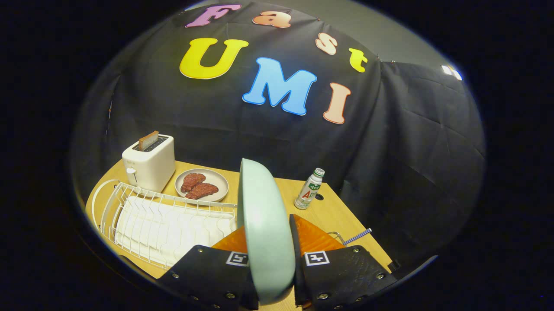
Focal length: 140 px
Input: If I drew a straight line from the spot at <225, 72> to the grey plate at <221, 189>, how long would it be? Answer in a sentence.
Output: It comes to 59.1 centimetres.
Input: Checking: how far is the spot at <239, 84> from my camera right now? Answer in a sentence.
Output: It's roughly 54.9 centimetres from the lens.
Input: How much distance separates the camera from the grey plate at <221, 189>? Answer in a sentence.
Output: Its depth is about 46.5 centimetres.
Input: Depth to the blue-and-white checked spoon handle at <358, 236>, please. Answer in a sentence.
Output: That's 27.7 centimetres.
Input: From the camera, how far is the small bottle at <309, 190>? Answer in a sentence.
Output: It's about 49.0 centimetres away.
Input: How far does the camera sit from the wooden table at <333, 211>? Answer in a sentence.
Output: It's 56.9 centimetres away.
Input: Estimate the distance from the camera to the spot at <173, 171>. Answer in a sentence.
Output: I'd estimate 44.2 centimetres.
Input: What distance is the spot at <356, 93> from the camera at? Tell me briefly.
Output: Maybe 76.0 centimetres.
